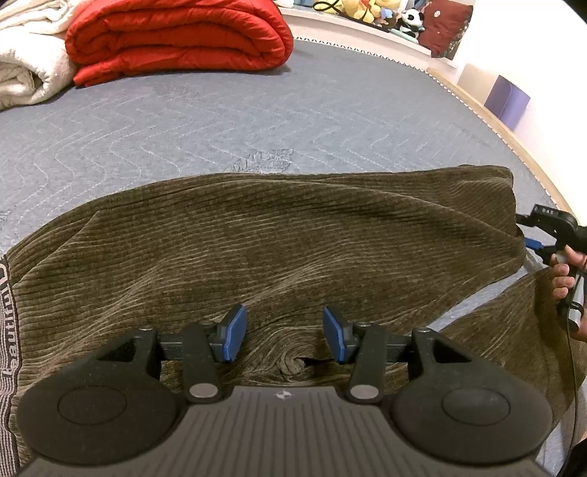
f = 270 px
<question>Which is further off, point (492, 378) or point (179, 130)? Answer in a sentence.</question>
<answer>Point (179, 130) sits farther back.</answer>
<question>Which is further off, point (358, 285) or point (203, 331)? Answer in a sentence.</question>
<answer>Point (358, 285) sits farther back.</answer>
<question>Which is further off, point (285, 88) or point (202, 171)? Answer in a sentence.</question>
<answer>Point (285, 88) sits farther back.</answer>
